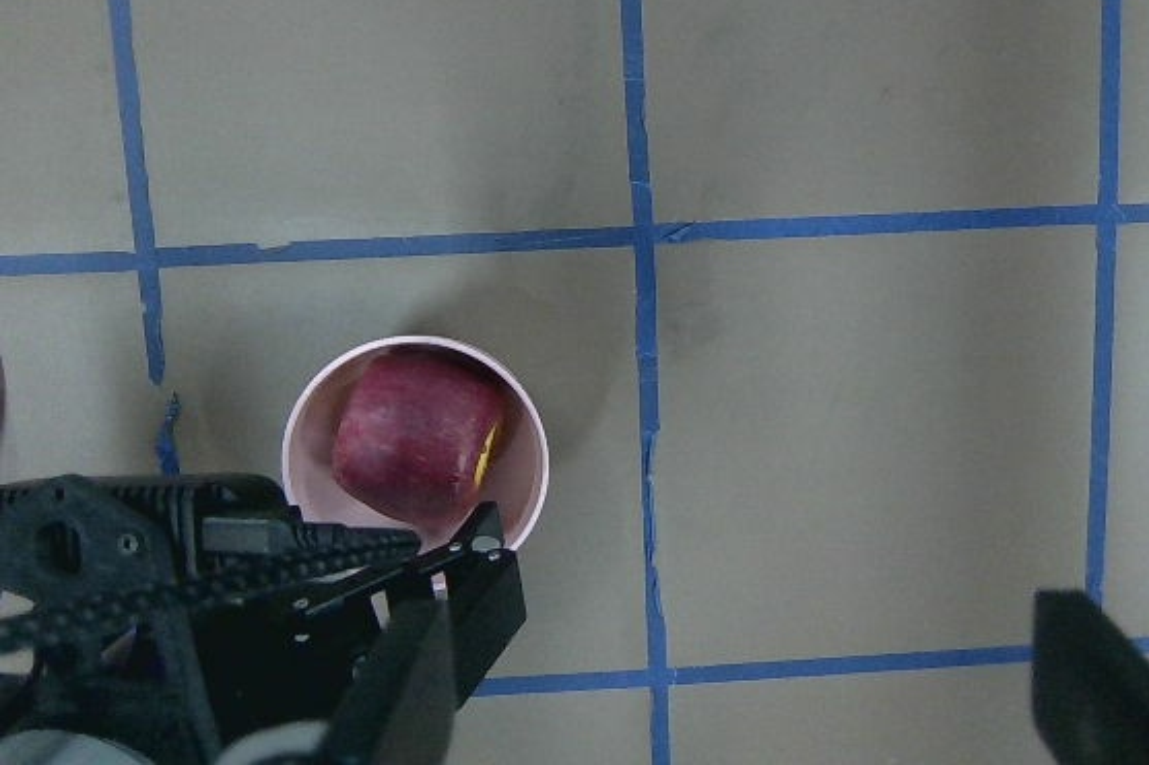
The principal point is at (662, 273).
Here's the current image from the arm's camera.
[request] The camera defines the axes x right, y down, z forward. What's the position of the dark red apple relative to it in inches?
[reply] (-4.1, 2.4, 16.4)
